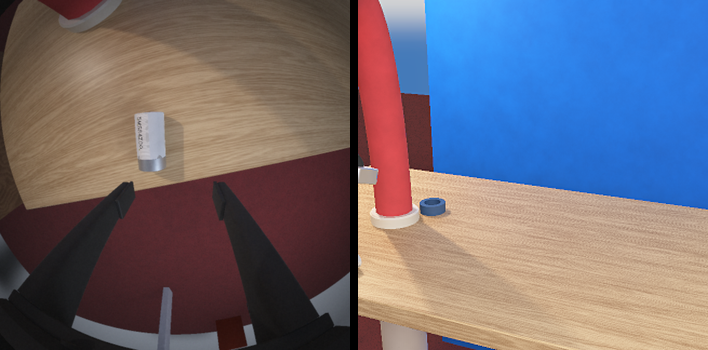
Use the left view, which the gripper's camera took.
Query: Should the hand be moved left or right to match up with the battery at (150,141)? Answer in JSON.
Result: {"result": "left"}
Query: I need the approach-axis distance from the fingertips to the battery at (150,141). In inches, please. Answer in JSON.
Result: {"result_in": 0.8}
